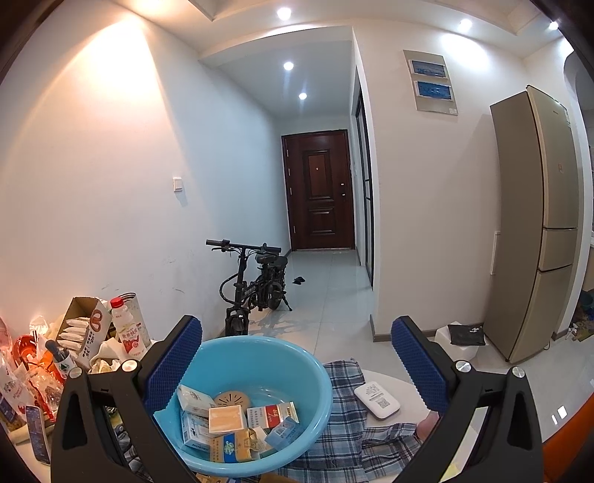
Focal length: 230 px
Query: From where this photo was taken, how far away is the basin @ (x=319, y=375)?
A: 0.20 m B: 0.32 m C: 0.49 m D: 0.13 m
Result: B
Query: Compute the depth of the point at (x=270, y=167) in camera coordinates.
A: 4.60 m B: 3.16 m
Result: B
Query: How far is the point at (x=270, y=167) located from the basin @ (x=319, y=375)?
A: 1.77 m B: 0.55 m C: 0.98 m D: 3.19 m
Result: D
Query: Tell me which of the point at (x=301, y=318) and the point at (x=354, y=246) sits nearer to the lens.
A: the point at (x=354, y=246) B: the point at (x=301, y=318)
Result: B
